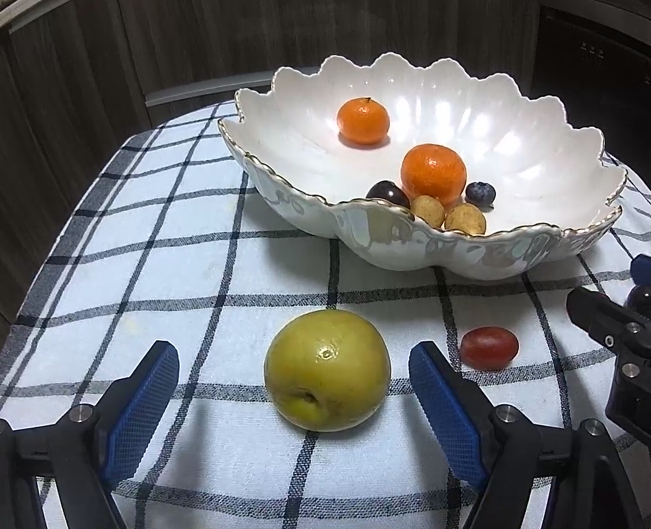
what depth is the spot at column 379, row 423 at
Approximately 13.0 cm
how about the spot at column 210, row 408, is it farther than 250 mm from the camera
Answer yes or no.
No
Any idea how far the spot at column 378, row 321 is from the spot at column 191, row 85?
Approximately 74.2 cm
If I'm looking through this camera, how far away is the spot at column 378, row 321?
Approximately 16.8 cm
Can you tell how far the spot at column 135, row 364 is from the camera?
Approximately 14.7 cm
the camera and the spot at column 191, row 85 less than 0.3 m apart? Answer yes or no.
No
